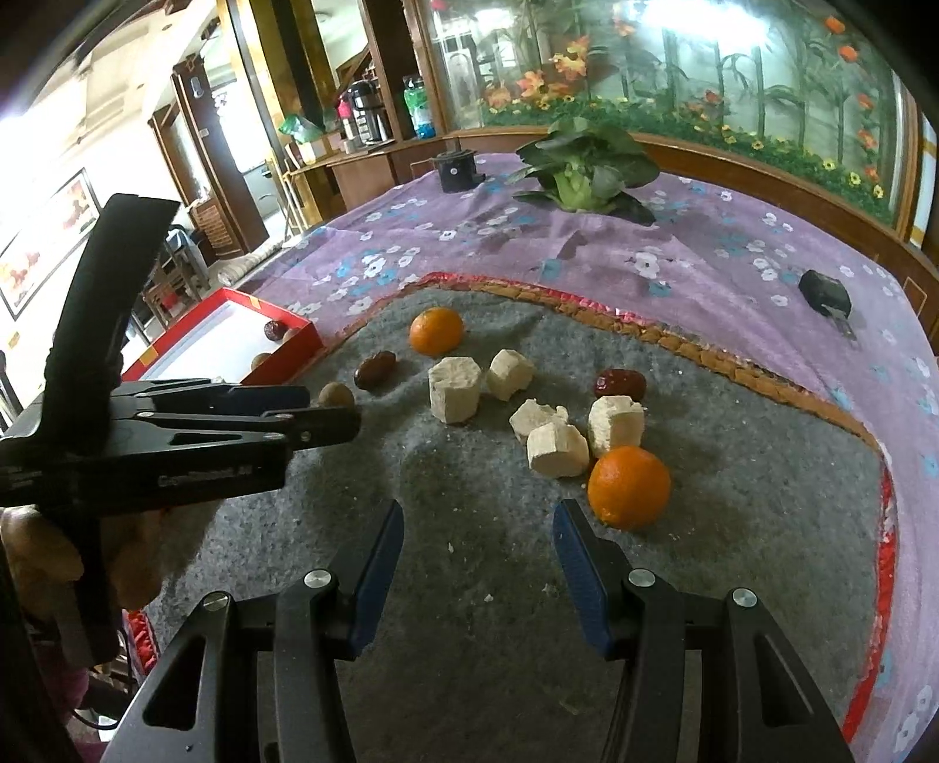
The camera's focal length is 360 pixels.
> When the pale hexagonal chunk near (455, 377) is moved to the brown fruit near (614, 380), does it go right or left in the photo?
Right
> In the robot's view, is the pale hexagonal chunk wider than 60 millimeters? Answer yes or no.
No
